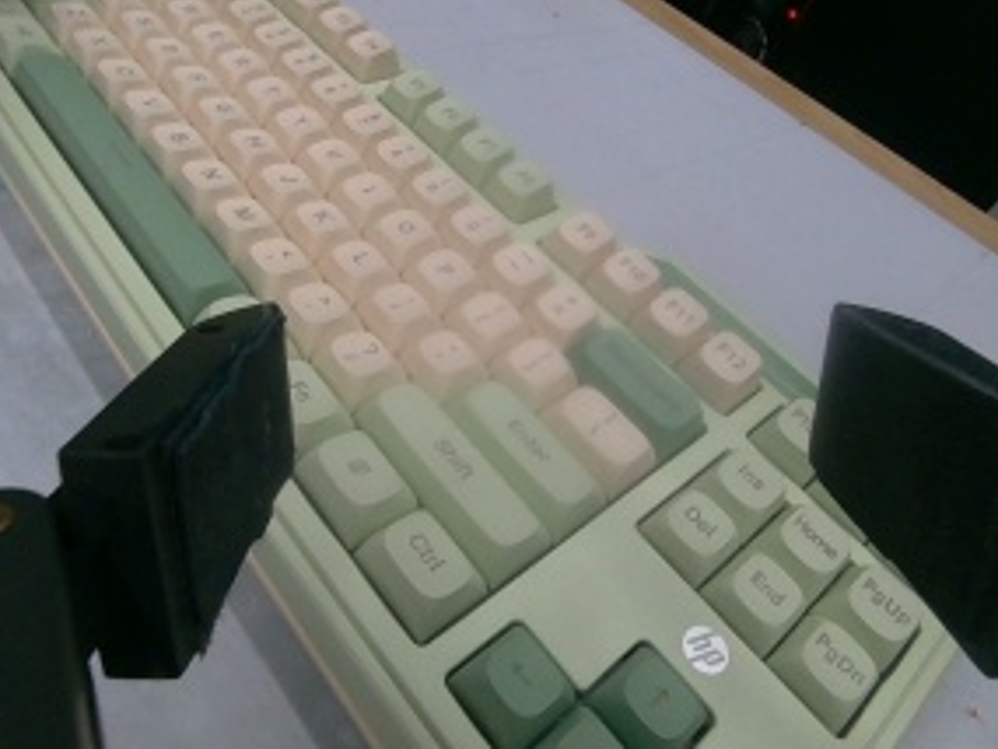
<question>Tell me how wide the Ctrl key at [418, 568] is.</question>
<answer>Just about 17 mm.</answer>
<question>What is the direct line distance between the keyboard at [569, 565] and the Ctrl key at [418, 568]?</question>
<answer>I get 35 mm.</answer>
